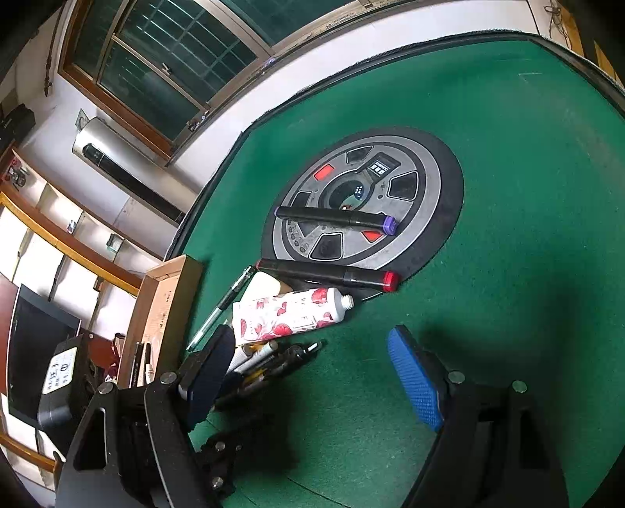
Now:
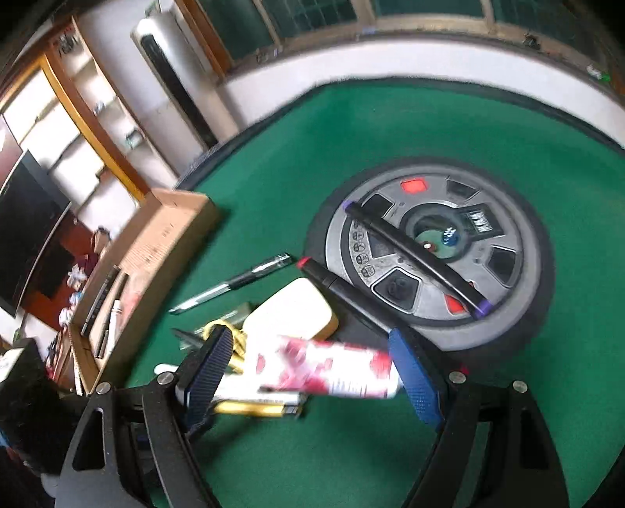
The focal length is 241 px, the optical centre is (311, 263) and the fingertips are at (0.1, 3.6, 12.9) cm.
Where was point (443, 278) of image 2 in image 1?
[356, 221]
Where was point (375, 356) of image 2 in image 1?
[315, 291]
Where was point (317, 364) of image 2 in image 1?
[277, 310]
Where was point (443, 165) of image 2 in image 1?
[343, 145]
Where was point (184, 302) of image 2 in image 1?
[195, 337]
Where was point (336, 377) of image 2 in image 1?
[292, 316]
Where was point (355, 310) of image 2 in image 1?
[301, 276]
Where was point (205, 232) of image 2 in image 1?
[195, 284]
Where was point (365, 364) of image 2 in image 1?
[309, 298]
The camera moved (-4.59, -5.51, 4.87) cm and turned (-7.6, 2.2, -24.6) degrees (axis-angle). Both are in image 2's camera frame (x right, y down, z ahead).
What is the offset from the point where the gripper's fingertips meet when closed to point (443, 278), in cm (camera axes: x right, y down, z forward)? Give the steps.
Same point in image 1: (356, 221)
Lens distortion: too large to triangulate
Depth ~ 14.5 cm
Right of the camera ~ 8.9 cm
Down from the camera ~ 1.0 cm
From the fingertips = (right, down, depth) - fingertips = (8.9, 1.0, 14.5) - (0.1, 3.6, 12.9) = (8.8, -2.6, 1.6) cm
Is that point where the fingertips would close? no
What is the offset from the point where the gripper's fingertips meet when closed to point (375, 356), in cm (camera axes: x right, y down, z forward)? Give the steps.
Same point in image 1: (315, 291)
Lens distortion: too large to triangulate
Depth ~ 12.5 cm
Right of the camera ~ 3.6 cm
Down from the camera ~ 5.2 cm
From the fingertips = (right, down, depth) - fingertips = (3.6, 5.2, 12.5) - (0.1, 3.6, 12.9) = (3.5, 1.6, -0.4) cm
Is that point where the fingertips would close? maybe
